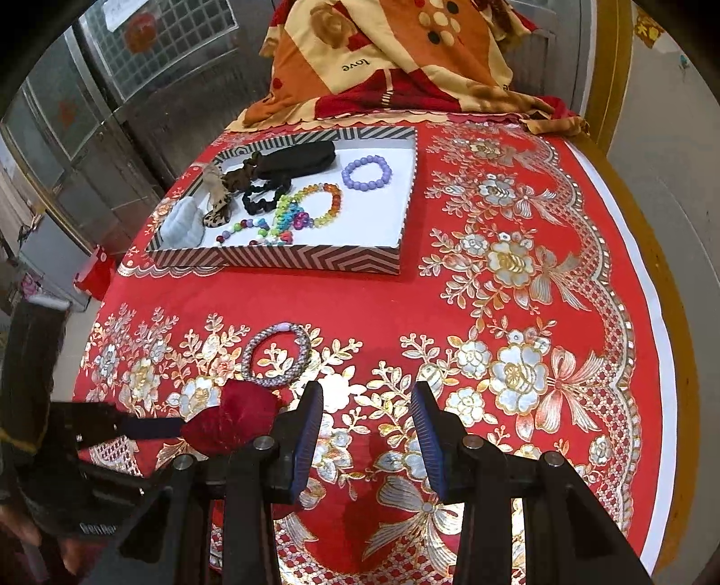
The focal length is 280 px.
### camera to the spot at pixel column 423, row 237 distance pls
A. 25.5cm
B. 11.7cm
A

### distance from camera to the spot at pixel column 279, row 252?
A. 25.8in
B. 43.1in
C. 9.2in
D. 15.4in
C

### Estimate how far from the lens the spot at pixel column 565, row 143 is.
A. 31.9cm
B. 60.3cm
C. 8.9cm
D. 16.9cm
A

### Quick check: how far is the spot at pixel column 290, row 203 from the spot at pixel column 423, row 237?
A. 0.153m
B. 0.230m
A

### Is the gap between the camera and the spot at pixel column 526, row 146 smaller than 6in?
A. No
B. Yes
A

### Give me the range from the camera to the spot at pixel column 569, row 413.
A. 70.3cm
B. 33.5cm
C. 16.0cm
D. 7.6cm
C

